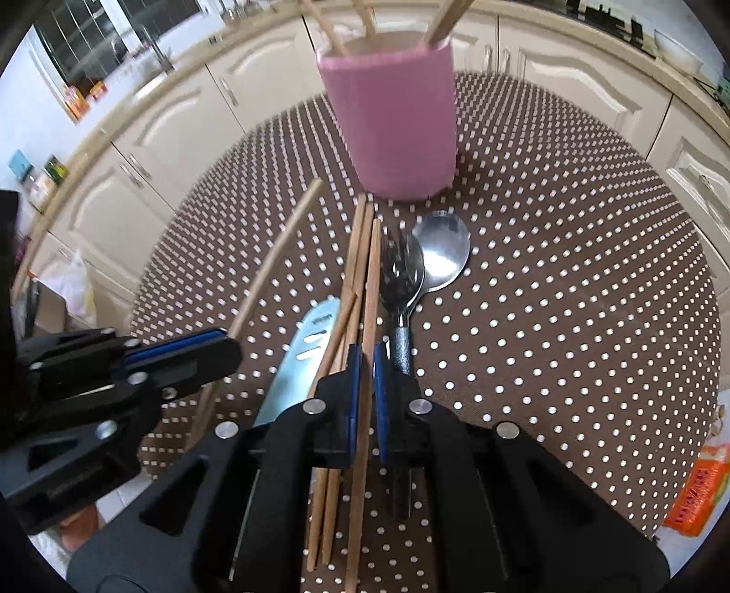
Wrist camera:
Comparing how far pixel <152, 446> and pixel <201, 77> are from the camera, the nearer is pixel <152, 446>.
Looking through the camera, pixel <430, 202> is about 7 inches away.
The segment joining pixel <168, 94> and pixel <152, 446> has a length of 39 inches.
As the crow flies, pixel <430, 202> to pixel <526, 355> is 5 inches.
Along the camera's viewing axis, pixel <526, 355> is 5 inches out.
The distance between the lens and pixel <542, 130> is 8 inches.
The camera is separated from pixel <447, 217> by 7 inches.
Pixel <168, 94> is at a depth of 23 inches.
